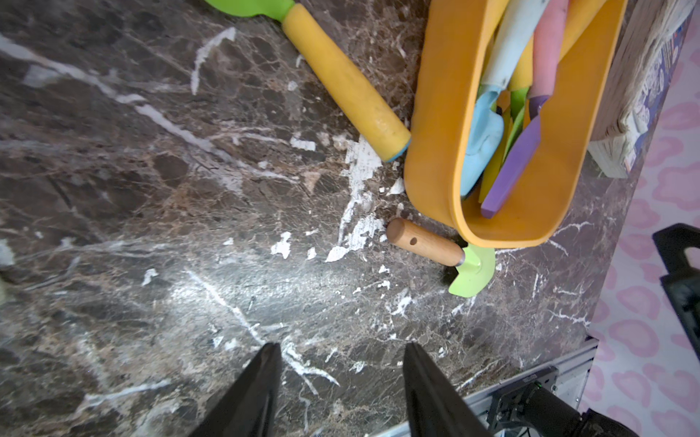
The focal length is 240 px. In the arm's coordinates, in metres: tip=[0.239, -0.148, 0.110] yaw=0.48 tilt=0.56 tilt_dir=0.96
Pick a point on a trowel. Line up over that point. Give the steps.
Trowel: pixel (472, 260)
Where the gripper would land: (276, 264)
Error right in the picture ≈ 0.201 m
Error up in the picture ≈ -0.029 m
Picture right, in the arm's axes = (cos(yaw), sin(yaw)) = (cos(0.48), sin(0.48)) = (0.887, 0.462)
Picture up, in the arm's axes = (-sin(yaw), cos(yaw)) = (-0.462, 0.887)
Move = error right · picture right + error up · picture up = 0.201 · (0.887, 0.462) + (-0.029) · (-0.462, 0.887) = (0.192, 0.067) m
New position = tip + move = (0.239, -0.148) + (0.192, 0.067) = (0.431, -0.081) m
Distance to move = √(0.192² + 0.067²) = 0.203 m
Lined up already (within 0.02 m)? 0.203 ≥ 0.02, so no
